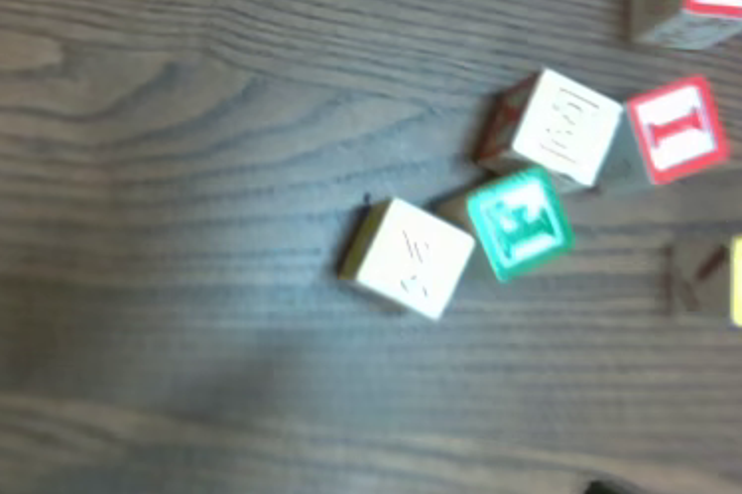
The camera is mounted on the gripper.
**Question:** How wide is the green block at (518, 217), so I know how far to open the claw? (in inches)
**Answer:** The width across the green block at (518, 217) works out to 1.2 inches.

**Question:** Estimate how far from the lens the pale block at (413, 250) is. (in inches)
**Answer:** The pale block at (413, 250) is at a depth of 8.0 inches.

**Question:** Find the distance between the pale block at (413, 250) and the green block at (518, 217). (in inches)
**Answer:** The pale block at (413, 250) and the green block at (518, 217) sit about 1.4 inches from each other.

